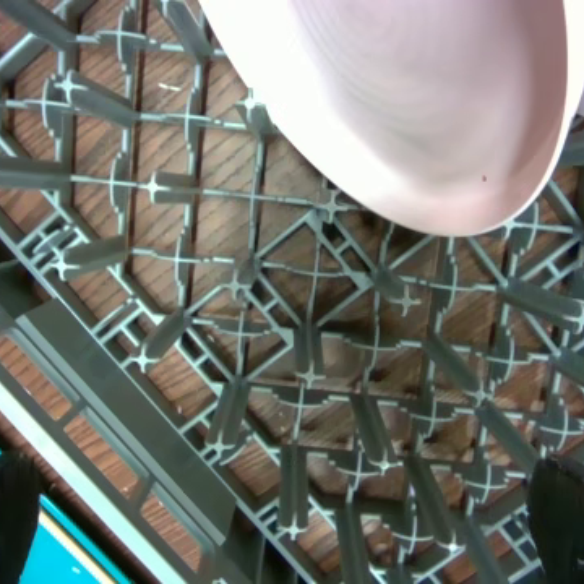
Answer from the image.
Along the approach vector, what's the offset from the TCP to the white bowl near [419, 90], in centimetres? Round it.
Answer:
13 centimeters
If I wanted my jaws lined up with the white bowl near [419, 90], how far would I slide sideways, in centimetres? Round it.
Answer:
Right: 5 centimeters
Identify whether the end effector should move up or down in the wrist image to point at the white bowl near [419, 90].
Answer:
Up
